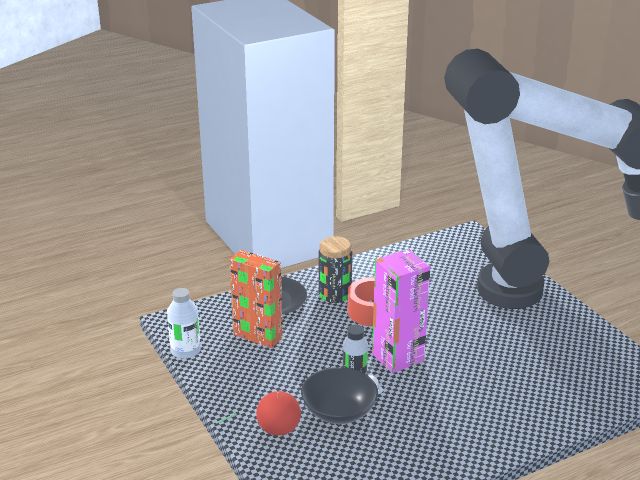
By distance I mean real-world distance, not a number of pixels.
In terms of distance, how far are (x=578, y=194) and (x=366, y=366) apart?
7.799 feet

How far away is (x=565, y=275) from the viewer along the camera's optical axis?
3491 millimetres

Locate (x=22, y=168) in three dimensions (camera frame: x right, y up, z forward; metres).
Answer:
(-1.219, 0.293, 4.179)

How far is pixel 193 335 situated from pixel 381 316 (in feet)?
1.145

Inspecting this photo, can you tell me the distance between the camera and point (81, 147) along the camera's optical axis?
434.5 cm

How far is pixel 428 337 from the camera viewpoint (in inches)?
76.87

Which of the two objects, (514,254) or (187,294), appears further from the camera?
(514,254)

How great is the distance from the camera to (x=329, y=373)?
70.91 inches

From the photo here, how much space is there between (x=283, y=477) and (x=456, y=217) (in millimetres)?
2319

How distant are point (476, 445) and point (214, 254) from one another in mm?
2036

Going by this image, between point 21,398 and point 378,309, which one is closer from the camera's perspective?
point 378,309

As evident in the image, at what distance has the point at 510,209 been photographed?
193.3 cm

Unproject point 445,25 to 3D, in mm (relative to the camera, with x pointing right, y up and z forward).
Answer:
(537, 918, 4363)

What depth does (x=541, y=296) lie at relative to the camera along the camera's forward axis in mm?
2054

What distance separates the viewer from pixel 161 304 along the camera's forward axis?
3345 millimetres

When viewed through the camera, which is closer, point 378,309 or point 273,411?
point 273,411

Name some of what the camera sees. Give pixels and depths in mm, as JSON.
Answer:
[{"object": "bowl", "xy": [339, 394], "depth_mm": 1799}, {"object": "bottle", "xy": [183, 325], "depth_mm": 1858}]

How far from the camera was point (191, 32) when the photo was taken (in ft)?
17.163
